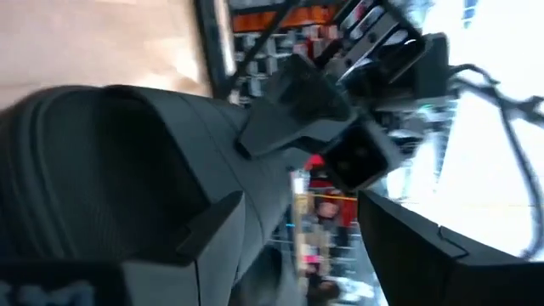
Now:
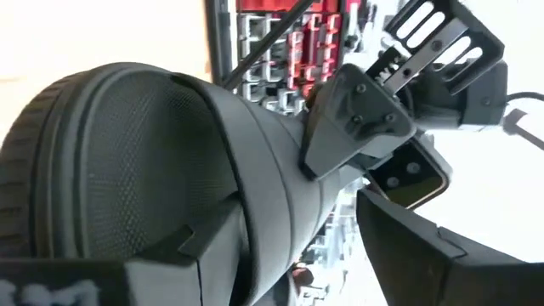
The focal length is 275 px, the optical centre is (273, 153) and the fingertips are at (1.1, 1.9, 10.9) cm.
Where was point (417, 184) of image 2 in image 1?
[365, 166]
